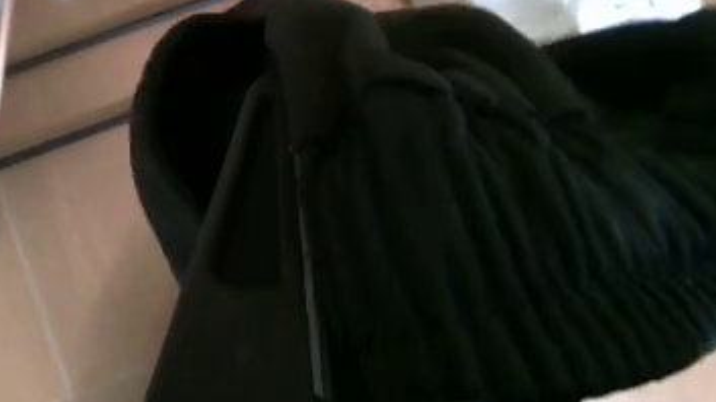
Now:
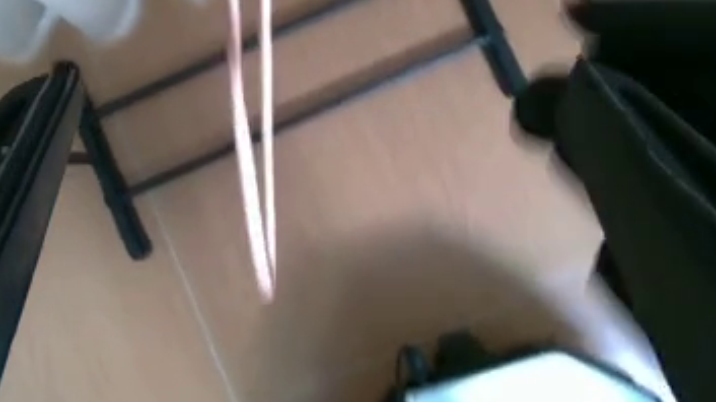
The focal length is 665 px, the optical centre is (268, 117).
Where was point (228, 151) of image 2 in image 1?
[77, 138]
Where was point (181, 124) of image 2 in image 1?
[33, 111]
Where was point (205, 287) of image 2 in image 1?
[46, 270]
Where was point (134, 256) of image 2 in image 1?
out of view
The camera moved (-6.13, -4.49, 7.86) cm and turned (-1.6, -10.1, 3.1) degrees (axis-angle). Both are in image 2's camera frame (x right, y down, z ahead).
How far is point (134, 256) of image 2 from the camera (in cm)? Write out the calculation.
Same point in image 1: out of view, so can't triangulate
Estimated depth ~ 122.6 cm
